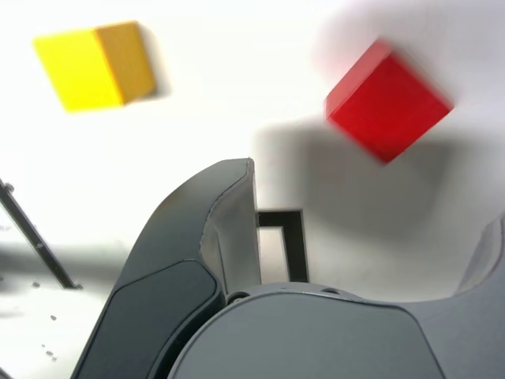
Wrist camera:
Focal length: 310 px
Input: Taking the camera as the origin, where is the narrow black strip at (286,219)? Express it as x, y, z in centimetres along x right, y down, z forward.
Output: 2.8, 2.2, 23.7
